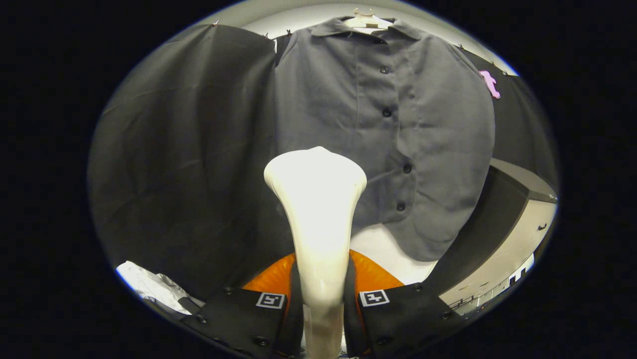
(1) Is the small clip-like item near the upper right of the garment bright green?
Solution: No, that small item is pink.
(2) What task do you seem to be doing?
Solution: You seem to be steaming a hanging shirt with a white handheld tool.
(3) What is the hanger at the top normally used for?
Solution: Hanging up clothes
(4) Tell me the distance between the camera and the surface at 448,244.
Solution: 27.0cm
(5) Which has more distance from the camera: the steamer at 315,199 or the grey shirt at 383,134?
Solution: the grey shirt
